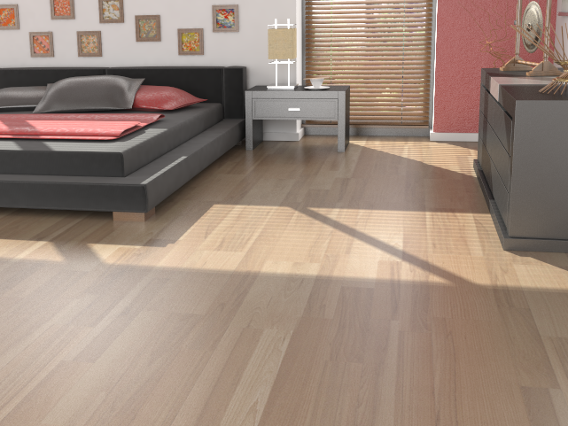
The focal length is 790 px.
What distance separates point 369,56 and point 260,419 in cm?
452

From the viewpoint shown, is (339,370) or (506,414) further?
(339,370)

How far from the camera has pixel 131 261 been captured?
3.12 meters

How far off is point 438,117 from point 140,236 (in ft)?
10.1

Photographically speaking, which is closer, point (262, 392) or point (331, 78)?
point (262, 392)

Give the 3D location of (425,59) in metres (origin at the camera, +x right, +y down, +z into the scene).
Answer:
(1.06, -1.15, 5.93)

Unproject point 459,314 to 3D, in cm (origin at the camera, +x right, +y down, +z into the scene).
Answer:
(56, 33, 260)

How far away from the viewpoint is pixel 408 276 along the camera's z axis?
295 centimetres

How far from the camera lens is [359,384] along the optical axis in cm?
212

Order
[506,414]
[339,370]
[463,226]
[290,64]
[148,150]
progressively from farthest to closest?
[290,64]
[148,150]
[463,226]
[339,370]
[506,414]

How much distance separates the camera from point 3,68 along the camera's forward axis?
6.03 metres

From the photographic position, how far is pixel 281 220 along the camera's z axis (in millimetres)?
3734

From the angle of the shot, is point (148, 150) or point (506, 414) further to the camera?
point (148, 150)

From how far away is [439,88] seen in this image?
19.0ft

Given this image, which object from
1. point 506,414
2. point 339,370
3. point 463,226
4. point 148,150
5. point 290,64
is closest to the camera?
point 506,414

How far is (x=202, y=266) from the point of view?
10.1ft

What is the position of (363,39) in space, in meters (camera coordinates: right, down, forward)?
(0.60, -1.32, 5.98)

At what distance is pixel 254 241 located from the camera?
339cm

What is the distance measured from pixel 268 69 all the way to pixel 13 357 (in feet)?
13.0

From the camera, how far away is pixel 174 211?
3.90m

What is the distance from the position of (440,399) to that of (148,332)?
0.91 meters

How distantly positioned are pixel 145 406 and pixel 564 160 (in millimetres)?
1987

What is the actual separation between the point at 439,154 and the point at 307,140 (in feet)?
3.51
